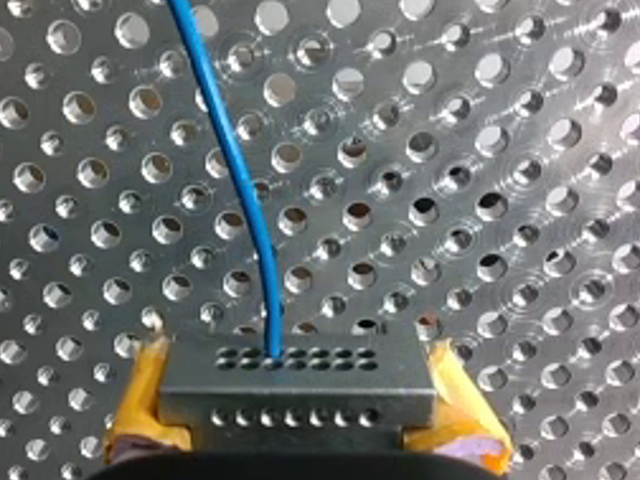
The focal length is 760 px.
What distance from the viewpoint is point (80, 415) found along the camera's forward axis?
265mm

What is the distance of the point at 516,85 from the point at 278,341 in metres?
0.130

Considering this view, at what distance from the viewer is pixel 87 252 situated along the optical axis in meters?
0.242

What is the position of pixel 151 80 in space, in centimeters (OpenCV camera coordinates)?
(-4.9, -4.7, 22.3)

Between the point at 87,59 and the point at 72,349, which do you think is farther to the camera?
the point at 72,349

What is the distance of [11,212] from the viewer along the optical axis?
241 millimetres

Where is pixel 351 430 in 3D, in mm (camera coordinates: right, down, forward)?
(5, 29, 117)

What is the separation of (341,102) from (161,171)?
60 millimetres

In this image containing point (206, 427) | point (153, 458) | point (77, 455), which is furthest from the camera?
point (77, 455)

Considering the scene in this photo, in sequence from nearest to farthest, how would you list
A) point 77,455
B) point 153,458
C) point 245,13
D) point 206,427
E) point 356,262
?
point 153,458, point 206,427, point 245,13, point 356,262, point 77,455

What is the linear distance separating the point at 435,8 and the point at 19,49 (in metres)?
0.119

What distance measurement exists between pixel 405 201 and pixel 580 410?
0.312 ft

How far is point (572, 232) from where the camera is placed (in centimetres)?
23.7

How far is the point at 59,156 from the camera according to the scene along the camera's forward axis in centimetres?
23.1

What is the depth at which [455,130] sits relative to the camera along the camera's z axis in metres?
0.226

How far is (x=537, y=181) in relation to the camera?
231 mm

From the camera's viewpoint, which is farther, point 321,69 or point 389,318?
point 389,318

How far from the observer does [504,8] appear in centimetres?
21.4

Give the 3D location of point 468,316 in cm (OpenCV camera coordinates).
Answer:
(4.8, 2.5, 24.7)

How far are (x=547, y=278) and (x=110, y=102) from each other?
14.4 cm

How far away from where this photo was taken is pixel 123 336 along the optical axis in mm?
254

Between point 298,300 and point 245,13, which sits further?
point 298,300
